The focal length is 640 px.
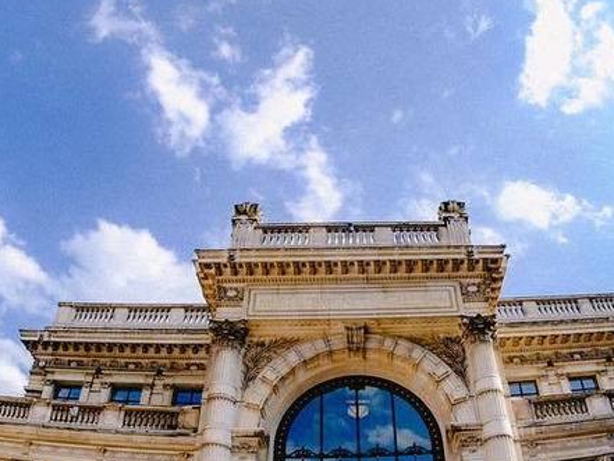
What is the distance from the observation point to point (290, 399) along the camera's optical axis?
65.5ft

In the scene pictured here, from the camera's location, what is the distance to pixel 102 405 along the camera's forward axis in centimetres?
2259

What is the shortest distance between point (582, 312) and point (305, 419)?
47.1 ft

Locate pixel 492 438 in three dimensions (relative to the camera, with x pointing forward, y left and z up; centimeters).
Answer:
(1727, -522, -583)

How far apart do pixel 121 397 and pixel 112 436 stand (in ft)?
18.1

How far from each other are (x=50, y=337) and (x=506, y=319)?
19.1 meters

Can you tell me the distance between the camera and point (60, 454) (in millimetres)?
21218

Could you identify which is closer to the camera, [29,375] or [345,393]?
[345,393]

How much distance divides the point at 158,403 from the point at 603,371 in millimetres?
18157

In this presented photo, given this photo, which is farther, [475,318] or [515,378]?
[515,378]

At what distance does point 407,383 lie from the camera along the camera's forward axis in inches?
789

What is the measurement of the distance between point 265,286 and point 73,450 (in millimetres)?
8074

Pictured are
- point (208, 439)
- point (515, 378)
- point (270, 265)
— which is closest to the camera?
point (208, 439)

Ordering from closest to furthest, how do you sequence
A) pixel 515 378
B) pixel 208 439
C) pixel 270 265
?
pixel 208 439 < pixel 270 265 < pixel 515 378

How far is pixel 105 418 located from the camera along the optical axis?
21802 millimetres

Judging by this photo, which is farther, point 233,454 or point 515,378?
point 515,378

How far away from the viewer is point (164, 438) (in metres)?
21.1

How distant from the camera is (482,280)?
20.7m

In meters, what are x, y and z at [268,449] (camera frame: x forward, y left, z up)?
(18.81, 1.07, -6.47)

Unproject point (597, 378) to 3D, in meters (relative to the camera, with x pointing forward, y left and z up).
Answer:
(25.29, -12.11, -6.16)

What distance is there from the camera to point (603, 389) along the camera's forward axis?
2459 cm

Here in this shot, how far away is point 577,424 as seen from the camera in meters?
20.1

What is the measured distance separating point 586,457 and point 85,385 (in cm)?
1923
